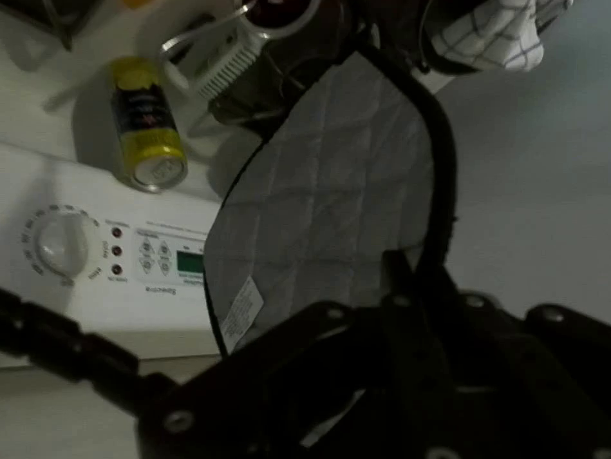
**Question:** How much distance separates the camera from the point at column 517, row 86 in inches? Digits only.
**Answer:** 27.2

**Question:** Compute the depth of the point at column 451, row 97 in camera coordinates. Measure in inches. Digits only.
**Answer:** 29.7

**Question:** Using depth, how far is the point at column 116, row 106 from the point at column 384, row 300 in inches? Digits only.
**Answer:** 17.2

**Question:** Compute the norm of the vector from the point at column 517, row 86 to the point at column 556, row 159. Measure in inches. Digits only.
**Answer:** 5.1

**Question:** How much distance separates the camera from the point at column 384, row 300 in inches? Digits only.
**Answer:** 5.1

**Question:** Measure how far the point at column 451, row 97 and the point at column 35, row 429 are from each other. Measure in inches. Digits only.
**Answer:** 27.8

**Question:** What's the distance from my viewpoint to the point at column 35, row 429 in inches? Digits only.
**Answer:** 18.6

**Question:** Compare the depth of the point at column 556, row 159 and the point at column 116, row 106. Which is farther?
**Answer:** point at column 556, row 159

